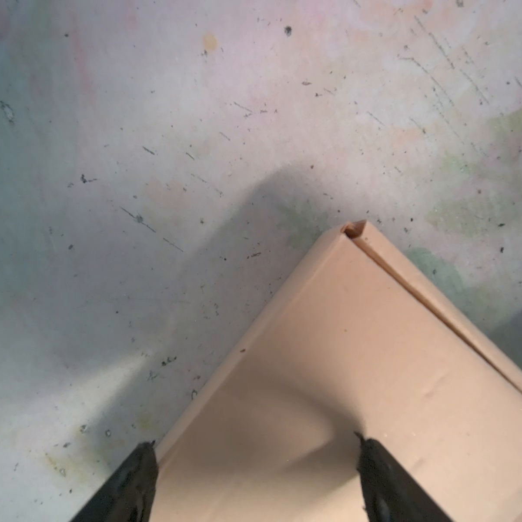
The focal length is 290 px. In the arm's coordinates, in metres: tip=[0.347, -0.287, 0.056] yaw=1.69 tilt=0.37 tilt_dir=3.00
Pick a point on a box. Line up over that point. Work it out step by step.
Box: pixel (359, 352)
Going straight down, the gripper lands at: (258, 445)
Gap right in the image ≈ 0.032 m
Gap up in the image ≈ 0.027 m
Image right, in the arm's axes = (cos(yaw), sin(yaw)) = (cos(1.69), sin(1.69)) = (-0.119, 0.993)
Image up, in the arm's axes = (-sin(yaw), cos(yaw)) = (-0.993, -0.119)
Move = gap right × image right + gap up × image up = 0.032 × (-0.119, 0.993) + 0.027 × (-0.993, -0.119) = (-0.031, 0.029) m
Target = tip + move = (0.347, -0.287) + (-0.031, 0.029) = (0.316, -0.258) m
Distance to move = √((-0.031)² + 0.029²) = 0.042 m
Lined up before the move (within 0.02 m)? 0.042 ≥ 0.02, so no
